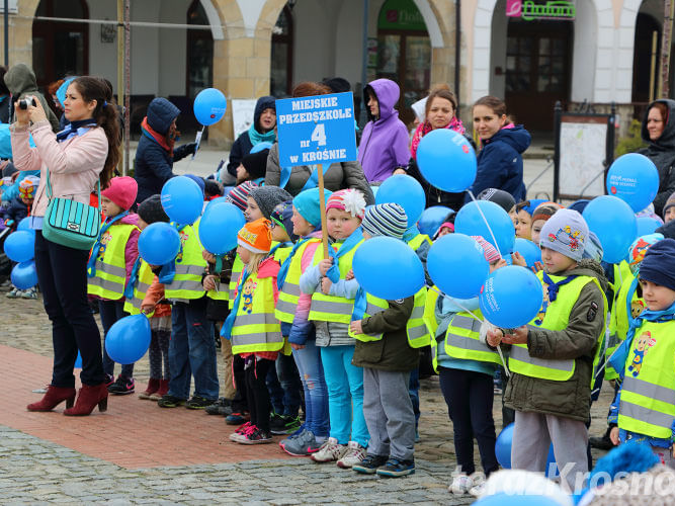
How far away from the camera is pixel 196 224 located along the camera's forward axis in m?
14.2

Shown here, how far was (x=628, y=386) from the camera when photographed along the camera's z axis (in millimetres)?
9071

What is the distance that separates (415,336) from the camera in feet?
36.2

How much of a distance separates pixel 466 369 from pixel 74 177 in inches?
134

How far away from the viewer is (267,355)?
12349mm

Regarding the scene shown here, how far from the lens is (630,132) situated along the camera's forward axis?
44.5 meters

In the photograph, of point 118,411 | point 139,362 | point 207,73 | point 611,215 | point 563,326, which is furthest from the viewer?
point 207,73

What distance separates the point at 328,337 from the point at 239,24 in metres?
34.1

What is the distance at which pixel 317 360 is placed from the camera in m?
12.0

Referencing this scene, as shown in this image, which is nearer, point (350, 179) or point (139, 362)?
point (350, 179)

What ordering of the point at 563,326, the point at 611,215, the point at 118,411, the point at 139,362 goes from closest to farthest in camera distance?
the point at 563,326
the point at 611,215
the point at 118,411
the point at 139,362

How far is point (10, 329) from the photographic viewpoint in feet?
62.4

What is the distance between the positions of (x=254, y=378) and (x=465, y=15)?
37679 millimetres

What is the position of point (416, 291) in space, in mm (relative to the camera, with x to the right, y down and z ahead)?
(390, 192, 10301)

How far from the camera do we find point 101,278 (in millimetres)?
14808

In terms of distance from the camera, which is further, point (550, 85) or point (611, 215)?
point (550, 85)

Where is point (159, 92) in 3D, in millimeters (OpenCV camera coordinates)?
(-4613, -4154, 54078)

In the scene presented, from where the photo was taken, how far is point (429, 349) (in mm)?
13393

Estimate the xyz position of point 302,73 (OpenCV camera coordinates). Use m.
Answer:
(-0.97, -4.92, 57.18)

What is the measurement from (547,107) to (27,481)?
53.9 metres

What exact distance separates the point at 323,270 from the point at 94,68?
135ft

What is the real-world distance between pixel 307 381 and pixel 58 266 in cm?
185

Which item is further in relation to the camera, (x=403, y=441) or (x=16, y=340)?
(x=16, y=340)
